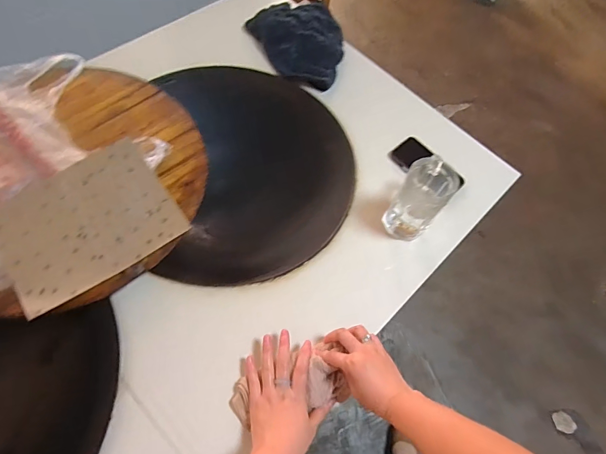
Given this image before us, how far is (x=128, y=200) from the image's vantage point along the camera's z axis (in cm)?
61.9

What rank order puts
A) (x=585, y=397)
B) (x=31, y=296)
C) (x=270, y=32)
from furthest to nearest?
1. (x=585, y=397)
2. (x=270, y=32)
3. (x=31, y=296)

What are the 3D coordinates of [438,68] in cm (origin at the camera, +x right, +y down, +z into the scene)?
(73.1, -85.4, 210.1)

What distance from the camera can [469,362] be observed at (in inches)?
56.85

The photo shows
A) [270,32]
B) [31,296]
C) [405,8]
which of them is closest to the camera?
[31,296]

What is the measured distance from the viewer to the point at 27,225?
0.59 meters

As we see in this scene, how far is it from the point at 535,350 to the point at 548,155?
1.07 meters

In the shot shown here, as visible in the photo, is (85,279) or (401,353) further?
(401,353)

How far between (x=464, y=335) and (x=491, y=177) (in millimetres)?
917

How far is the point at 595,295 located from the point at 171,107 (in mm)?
1759

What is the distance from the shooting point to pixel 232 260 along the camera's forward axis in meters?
0.76

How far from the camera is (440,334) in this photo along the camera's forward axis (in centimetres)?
146.1

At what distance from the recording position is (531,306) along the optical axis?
1559 millimetres

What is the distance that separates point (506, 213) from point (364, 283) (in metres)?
1.32

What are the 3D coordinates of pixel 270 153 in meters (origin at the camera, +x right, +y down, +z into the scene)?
(-0.070, -0.157, 0.840)

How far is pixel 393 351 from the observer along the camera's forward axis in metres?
1.40

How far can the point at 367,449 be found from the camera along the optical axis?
1.23 metres

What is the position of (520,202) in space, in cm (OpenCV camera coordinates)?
(98.2, -10.9, 173.6)

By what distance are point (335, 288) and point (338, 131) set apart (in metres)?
0.34

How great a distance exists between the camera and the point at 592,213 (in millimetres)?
1826

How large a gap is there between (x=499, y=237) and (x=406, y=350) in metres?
0.69

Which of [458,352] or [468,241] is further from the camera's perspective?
[468,241]

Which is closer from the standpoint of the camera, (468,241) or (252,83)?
(252,83)
